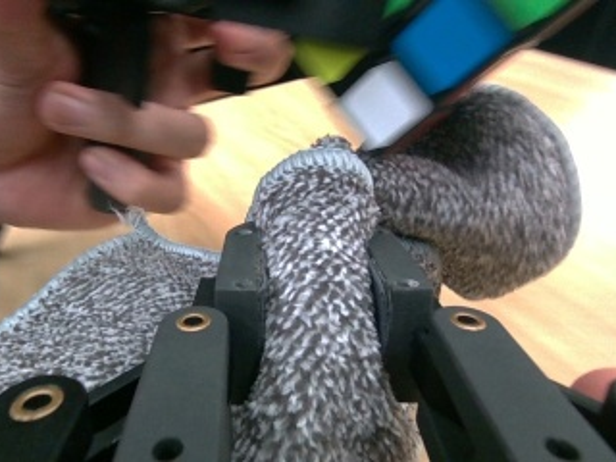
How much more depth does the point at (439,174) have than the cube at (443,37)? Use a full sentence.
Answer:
The point at (439,174) is more remote from the camera than the cube at (443,37) by 4.1 centimetres.
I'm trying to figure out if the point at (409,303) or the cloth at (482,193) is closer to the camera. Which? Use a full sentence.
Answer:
Between the cloth at (482,193) and the point at (409,303), the nearer to the camera turns out to be the point at (409,303).
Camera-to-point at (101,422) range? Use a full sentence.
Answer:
From the lens, the point at (101,422) is about 6.2 centimetres away.
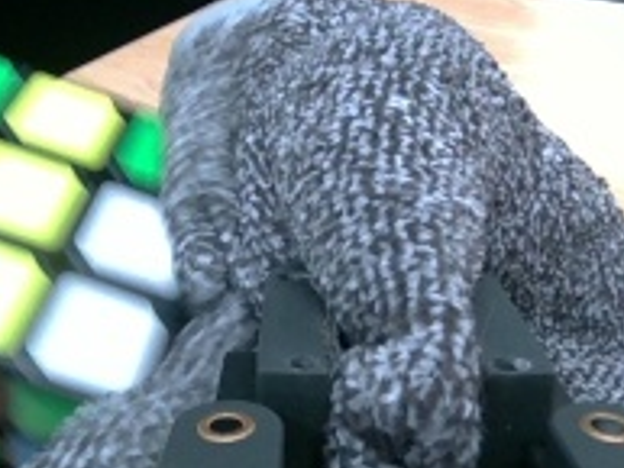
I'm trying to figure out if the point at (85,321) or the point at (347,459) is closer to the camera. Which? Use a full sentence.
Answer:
Between the point at (347,459) and the point at (85,321), the nearer to the camera turns out to be the point at (347,459).
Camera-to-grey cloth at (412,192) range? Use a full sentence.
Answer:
From the lens, the grey cloth at (412,192) is about 8.7 centimetres away.
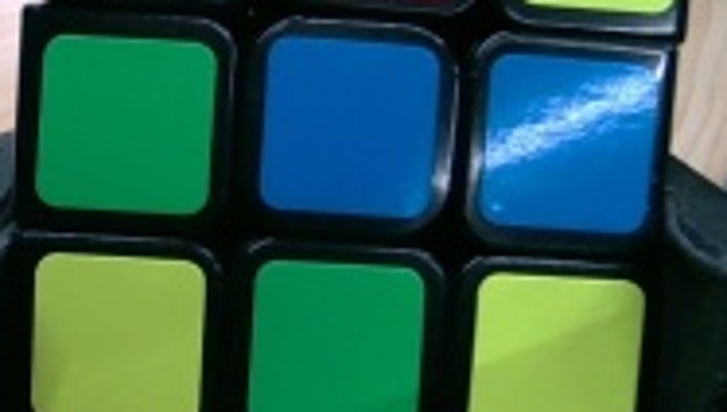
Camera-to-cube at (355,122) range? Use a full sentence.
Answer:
From the lens, the cube at (355,122) is about 8.3 centimetres away.
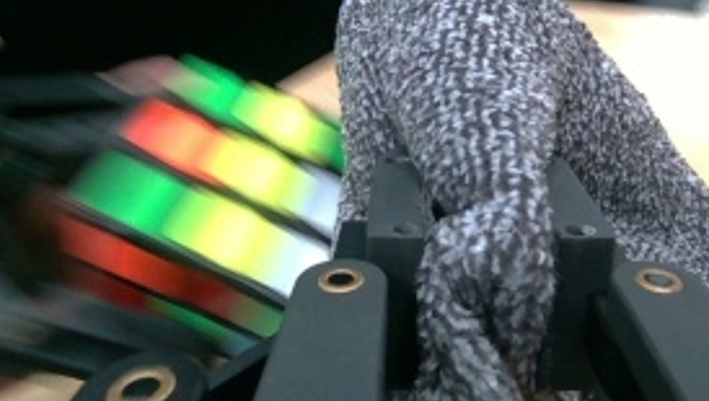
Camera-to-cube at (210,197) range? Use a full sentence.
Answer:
From the lens, the cube at (210,197) is about 13.2 centimetres away.
